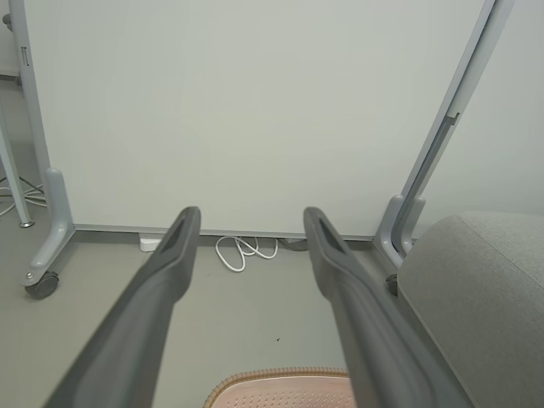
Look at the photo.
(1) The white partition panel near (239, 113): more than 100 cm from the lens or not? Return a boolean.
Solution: false
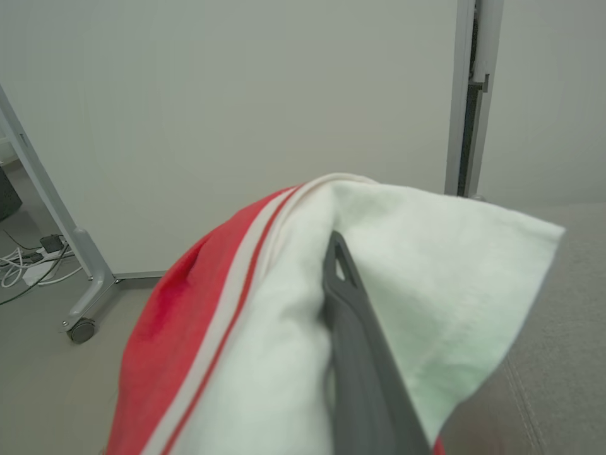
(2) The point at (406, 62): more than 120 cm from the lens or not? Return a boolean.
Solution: false
